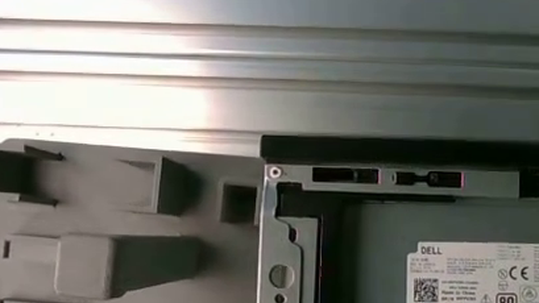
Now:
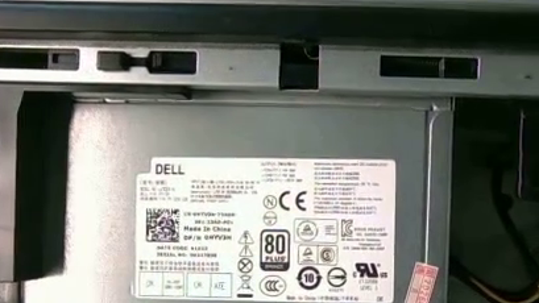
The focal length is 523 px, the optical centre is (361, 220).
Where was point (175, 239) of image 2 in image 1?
[435, 299]
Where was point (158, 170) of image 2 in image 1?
[423, 251]
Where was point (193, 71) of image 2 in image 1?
[459, 185]
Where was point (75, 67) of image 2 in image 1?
[375, 182]
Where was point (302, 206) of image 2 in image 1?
[525, 276]
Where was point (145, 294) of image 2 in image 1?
out of view
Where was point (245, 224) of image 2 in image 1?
[485, 289]
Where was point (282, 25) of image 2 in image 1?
[521, 156]
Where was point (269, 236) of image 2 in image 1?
[502, 298]
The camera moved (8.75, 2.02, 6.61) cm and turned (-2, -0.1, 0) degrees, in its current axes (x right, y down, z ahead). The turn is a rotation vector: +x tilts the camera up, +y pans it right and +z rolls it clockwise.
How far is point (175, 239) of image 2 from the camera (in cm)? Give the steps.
Match in image 1: (435, 299)
Lens distortion: small
Without the rotation = (435, 299) rotated by (2, 0.1, 0) degrees = (436, 280)
Shift in x = 436 - 175 = 261 px
Pixels from centre = 436 - 361 = 75 px
Depth = (focal length × move right - pixels from centre × move ahead) / shift = (523 × 8.75 - 75 × 6.61) / 261 = (4576.25 - 495.75) / 261 = 4080.5 / 261 = 15.6 cm
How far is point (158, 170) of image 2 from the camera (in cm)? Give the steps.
Match in image 1: (423, 251)
Lens distortion: small
Without the rotation = (423, 251) rotated by (2, 0.1, 0) degrees = (424, 233)
Shift in x = 424 - 158 = 266 px
Pixels from centre = 424 - 361 = 63 px
Depth = (focal length × move right - pixels from centre × move ahead) / shift = (523 × 8.75 - 63 × 6.61) / 266 = (4576.25 - 416.43) / 266 = 4159.82 / 266 = 15.6 cm
